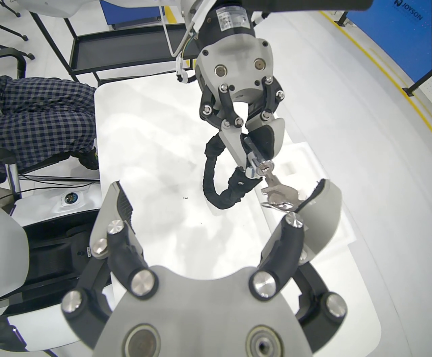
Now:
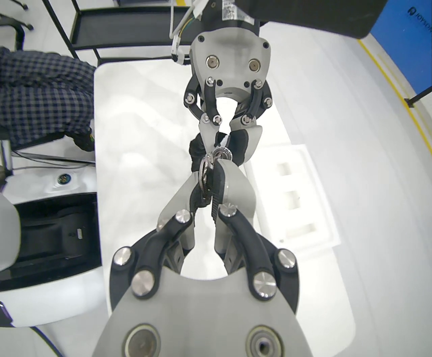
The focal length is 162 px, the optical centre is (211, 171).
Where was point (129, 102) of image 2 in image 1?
[128, 118]
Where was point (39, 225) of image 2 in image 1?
[49, 245]
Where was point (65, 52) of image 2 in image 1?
[66, 76]
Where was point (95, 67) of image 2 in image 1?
[95, 88]
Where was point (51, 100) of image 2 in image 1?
[55, 122]
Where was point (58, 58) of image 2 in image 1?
[60, 82]
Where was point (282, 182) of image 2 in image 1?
[287, 181]
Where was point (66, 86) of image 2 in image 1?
[69, 108]
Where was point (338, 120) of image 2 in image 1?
[338, 116]
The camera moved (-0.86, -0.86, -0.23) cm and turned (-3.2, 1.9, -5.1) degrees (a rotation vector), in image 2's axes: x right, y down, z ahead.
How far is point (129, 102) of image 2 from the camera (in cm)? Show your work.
In image 1: (128, 118)
Lens distortion: small
With the camera's turn undone = (128, 118) rotated by (3.2, -1.9, 5.1) degrees = (125, 99)
Disparity in x = 125 - 129 = -4 px, too small to triangulate
Estimated depth ~ 49.2 cm
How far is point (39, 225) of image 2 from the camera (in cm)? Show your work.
In image 1: (49, 245)
Lens distortion: too large to triangulate
Estimated depth ~ 58.7 cm
